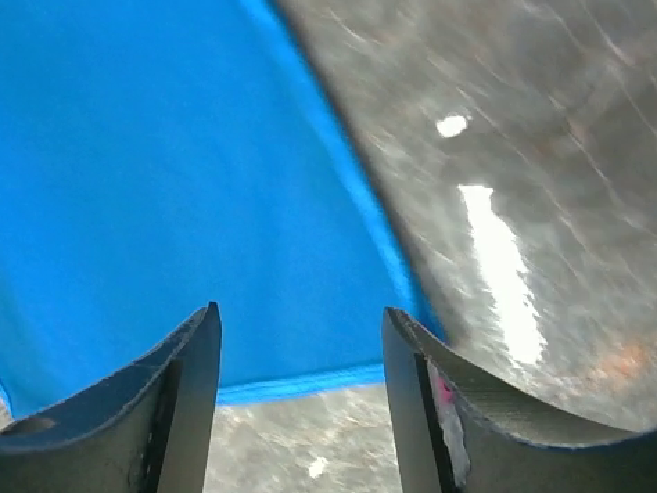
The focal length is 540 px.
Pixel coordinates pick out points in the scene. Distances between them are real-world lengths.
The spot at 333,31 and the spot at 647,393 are 0.152 metres apart.
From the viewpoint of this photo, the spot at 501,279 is 0.182 metres away.
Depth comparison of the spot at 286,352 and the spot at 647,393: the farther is the spot at 286,352.
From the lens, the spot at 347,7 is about 0.171 metres away.
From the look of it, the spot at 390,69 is 0.172 metres from the camera.
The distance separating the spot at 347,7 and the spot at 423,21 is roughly 0.026 metres.
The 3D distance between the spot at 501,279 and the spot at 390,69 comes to 0.077 metres.
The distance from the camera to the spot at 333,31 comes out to 0.177 metres.
